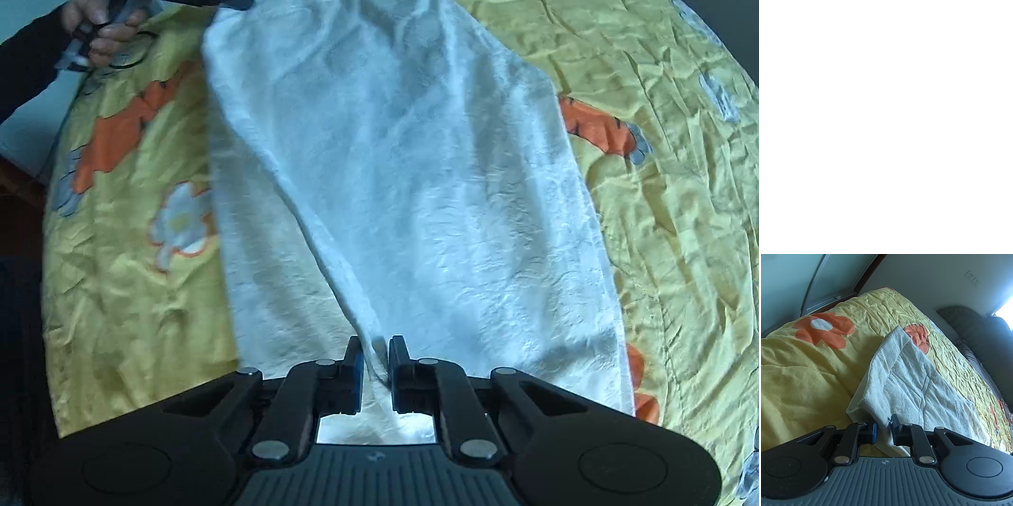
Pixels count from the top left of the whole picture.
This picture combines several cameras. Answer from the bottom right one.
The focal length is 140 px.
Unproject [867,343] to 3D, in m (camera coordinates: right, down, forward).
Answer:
(-0.030, -0.057, 0.220)

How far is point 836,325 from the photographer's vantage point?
0.201 meters

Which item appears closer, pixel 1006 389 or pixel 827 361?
pixel 827 361

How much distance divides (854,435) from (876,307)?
0.331 m

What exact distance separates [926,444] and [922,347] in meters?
0.336

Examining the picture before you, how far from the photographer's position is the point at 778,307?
1.406 ft

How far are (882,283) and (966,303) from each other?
0.857 metres

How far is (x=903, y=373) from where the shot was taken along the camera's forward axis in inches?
8.55

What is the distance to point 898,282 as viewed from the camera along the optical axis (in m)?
1.169

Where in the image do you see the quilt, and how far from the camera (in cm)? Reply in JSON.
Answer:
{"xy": [790, 380], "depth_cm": 11.7}

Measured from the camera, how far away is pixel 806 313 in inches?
27.47

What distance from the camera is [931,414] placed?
22.2cm

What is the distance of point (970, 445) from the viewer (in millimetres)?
65

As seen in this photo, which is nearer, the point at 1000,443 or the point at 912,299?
the point at 1000,443

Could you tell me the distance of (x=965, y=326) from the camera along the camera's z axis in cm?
124.5

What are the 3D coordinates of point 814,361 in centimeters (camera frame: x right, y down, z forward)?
(-8.1, -2.1, 14.8)

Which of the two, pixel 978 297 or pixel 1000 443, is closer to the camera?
pixel 1000 443

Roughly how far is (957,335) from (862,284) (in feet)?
3.667
